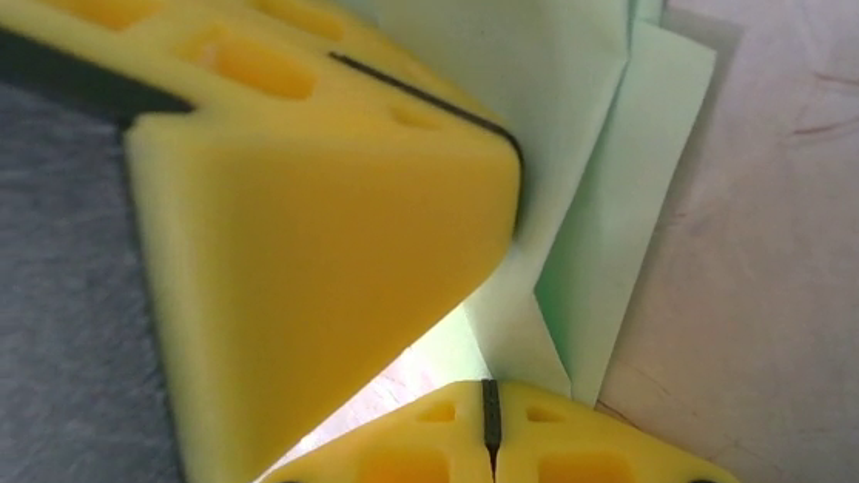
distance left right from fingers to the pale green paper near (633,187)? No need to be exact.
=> Right 14 millimetres.
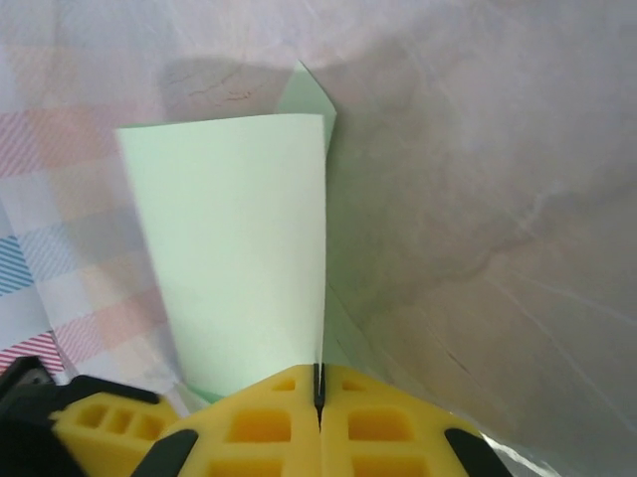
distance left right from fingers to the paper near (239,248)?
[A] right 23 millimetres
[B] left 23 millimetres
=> [B]
